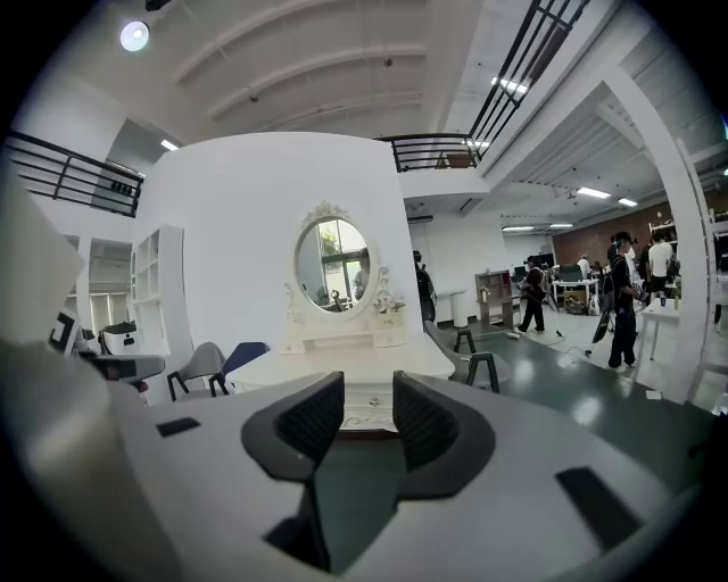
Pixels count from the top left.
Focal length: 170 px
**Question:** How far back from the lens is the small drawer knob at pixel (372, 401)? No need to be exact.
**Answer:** About 22in

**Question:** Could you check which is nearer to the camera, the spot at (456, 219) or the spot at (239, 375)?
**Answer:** The spot at (239, 375)

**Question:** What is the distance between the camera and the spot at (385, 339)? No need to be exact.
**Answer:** About 33in

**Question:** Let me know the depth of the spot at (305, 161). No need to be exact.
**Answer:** About 39in

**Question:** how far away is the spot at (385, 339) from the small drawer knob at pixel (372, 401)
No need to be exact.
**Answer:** About 13in

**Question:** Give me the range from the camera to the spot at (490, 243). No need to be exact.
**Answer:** About 139in

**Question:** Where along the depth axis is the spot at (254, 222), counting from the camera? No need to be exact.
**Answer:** About 40in

